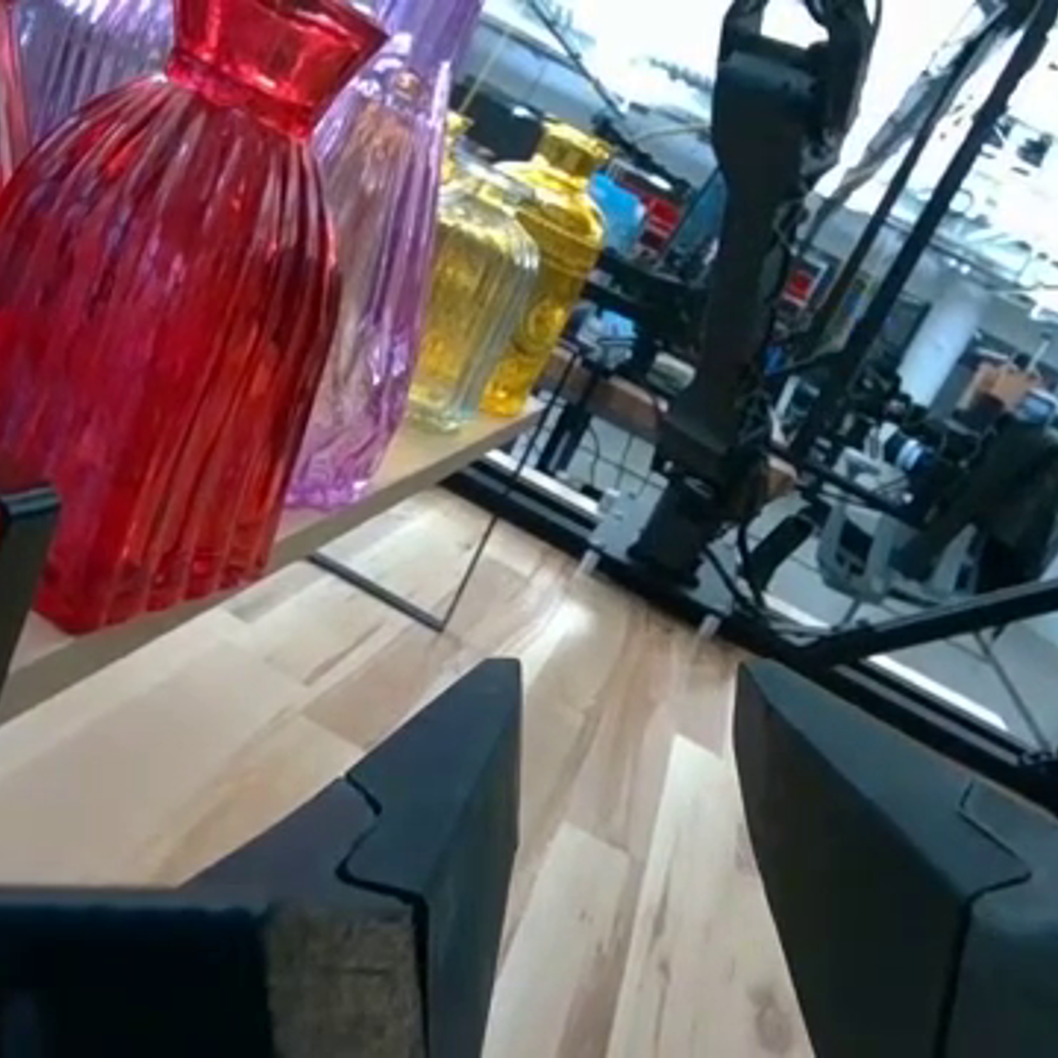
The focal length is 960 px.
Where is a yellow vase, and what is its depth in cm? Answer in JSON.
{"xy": [559, 216], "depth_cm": 39.6}
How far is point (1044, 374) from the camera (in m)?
4.305
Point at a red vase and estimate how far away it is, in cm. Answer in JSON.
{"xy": [142, 324], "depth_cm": 15.5}
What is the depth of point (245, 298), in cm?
16.3
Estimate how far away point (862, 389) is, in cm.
255.4
